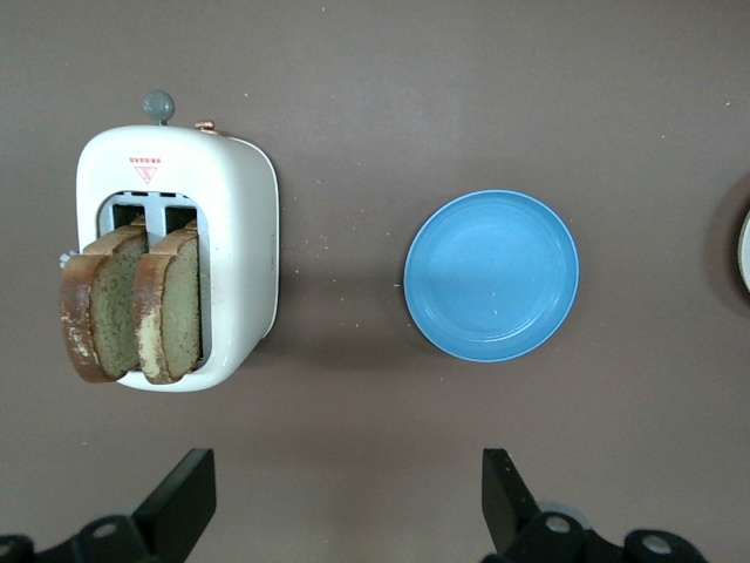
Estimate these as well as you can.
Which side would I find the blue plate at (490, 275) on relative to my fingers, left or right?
Confirmed: right.
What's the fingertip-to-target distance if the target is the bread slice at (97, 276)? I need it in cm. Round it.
It measures 24 centimeters.
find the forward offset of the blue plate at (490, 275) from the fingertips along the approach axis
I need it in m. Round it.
I'd say 0.37 meters.
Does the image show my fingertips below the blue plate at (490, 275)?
Yes.
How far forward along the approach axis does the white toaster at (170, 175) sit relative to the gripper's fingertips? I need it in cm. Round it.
Approx. 20 centimeters.
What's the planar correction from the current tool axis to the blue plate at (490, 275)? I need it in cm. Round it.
The alignment correction needed for the blue plate at (490, 275) in the gripper's frame is 14 centimeters to the right and 4 centimeters up.
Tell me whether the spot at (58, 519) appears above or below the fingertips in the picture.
The spot at (58, 519) appears below the fingertips in the picture.
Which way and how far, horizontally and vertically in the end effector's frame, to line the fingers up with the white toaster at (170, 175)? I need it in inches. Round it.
Shift 6 inches to the left and 5 inches up.
